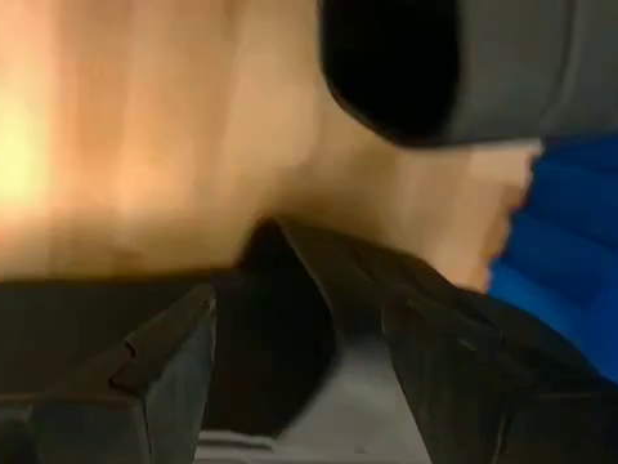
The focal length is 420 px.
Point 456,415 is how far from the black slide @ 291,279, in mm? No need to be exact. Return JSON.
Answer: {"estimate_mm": 116}
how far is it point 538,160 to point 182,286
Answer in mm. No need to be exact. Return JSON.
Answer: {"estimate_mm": 202}
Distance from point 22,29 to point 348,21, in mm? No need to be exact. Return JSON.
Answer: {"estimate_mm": 115}
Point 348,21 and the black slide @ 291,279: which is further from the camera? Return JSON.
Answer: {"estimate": "black slide @ 291,279"}
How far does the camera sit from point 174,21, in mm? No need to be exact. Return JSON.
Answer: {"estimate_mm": 147}
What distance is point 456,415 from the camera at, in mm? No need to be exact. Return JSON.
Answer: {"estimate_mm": 78}
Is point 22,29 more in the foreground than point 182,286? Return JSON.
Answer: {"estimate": true}
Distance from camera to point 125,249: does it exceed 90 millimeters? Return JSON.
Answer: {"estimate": true}
